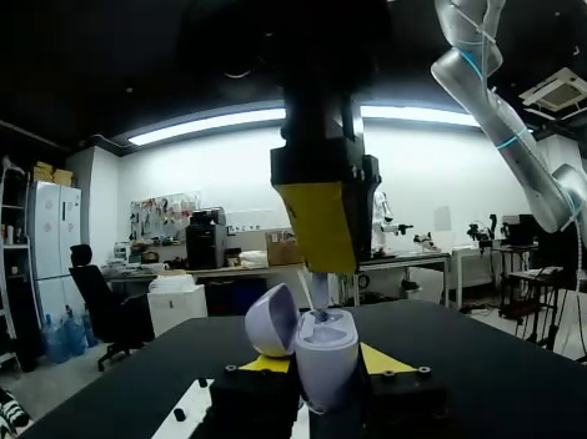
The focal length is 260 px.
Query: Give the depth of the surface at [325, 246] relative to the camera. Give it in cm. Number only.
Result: 9.2
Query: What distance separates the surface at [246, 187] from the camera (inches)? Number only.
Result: 127.6
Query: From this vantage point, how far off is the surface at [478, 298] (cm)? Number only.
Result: 275.7
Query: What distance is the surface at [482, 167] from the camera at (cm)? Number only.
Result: 303.7
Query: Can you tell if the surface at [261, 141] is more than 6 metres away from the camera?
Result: no
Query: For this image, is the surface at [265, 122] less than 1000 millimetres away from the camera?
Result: no
